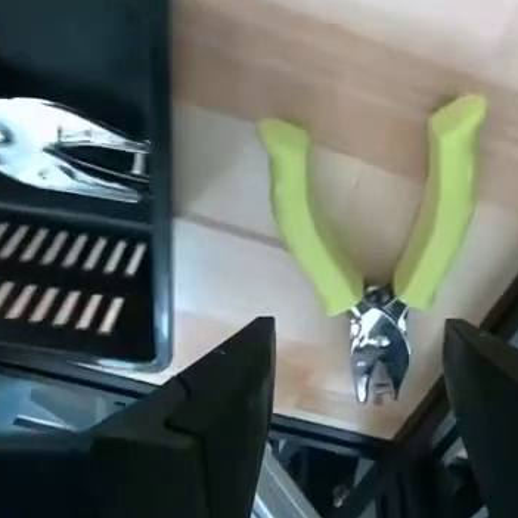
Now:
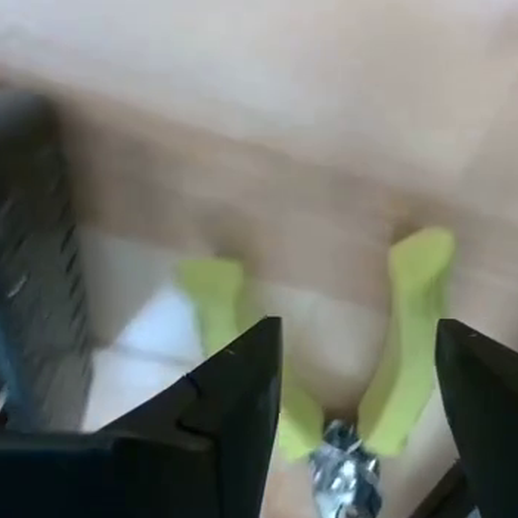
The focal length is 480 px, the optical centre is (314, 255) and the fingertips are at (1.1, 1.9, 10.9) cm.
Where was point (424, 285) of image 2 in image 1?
[463, 140]
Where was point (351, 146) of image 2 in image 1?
[405, 24]
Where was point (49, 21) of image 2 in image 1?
out of view
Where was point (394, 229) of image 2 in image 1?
[434, 100]
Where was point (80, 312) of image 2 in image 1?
[170, 175]
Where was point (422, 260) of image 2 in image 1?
[460, 119]
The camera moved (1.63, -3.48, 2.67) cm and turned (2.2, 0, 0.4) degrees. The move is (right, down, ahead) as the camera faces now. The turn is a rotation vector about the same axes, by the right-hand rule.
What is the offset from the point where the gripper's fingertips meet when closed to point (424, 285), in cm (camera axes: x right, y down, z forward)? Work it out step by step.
Match in image 1: (463, 140)
Lens distortion: small
Without the rotation = (463, 140) rotated by (-2.2, 0, -0.4) degrees = (461, 158)
Parallax in y = 158 - 285 = -127 px
Pixels from centre = 158 - 255 = -97 px
Depth = (focal length * move down - pixels from centre * move ahead) / parallax = (480 * (-3.48) - (-97) * 2.67) / (-127) = (-1670.4 - (-258.99)) / (-127) = -1411.41 / (-127) = 11.1 cm
Right of the camera = (x - centre x) * depth / focal length = (424 - 314) * 11.1 / 480 = 2.5 cm
Down from the camera = (y - centre y) * depth / focal length = (285 - 255) * 11.1 / 480 = 0.7 cm
From the fingertips = (right, down, depth) - fingertips = (2.5, 0.7, 11.1) - (1.1, 1.9, 10.9) = (1.4, -1.2, 0.2) cm
Between the fingers? maybe
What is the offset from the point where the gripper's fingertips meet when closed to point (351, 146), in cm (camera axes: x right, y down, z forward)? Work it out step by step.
Match in image 1: (405, 24)
Lens distortion: small
Without the rotation = (405, 24) rotated by (-2.2, 0, -0.4) degrees = (402, 46)
Parallax in y = 46 - 146 = -100 px
Pixels from centre = 46 - 255 = -209 px
Depth = (focal length * move down - pixels from centre * move ahead) / parallax = (480 * (-3.48) - (-209) * 2.67) / (-100) = (-1670.4 - (-558.03)) / (-100) = -1112.37 / (-100) = 11.1 cm
Right of the camera = (x - centre x) * depth / focal length = (351 - 314) * 11.1 / 480 = 0.9 cm
Down from the camera = (y - centre y) * depth / focal length = (146 - 255) * 11.1 / 480 = -2.5 cm
From the fingertips = (right, down, depth) - fingertips = (0.9, -2.5, 11.1) - (1.1, 1.9, 10.9) = (-0.2, -4.4, 0.2) cm
Between the fingers? no
